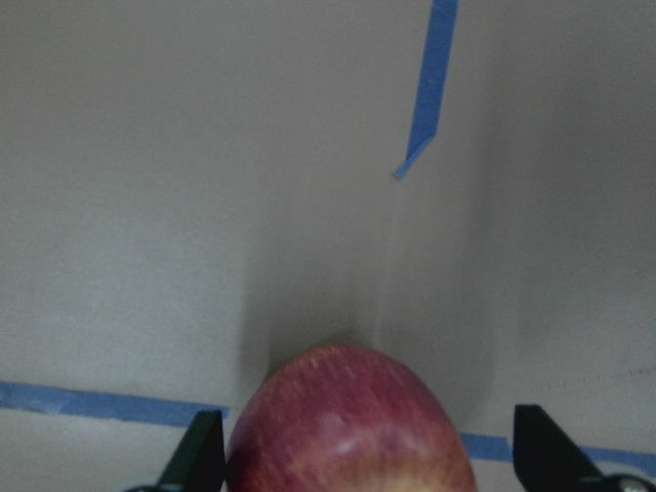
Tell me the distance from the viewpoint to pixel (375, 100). 176 millimeters.
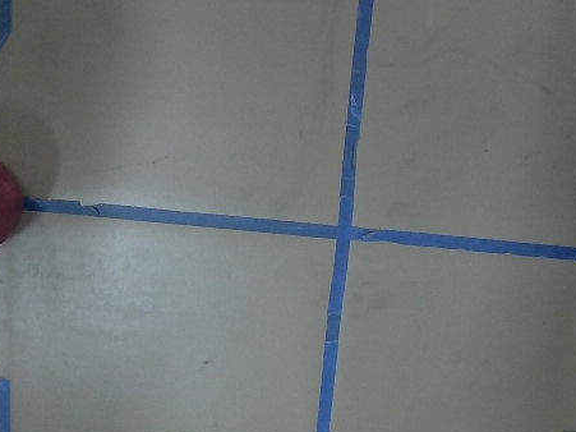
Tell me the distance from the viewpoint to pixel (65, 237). 440 millimeters.
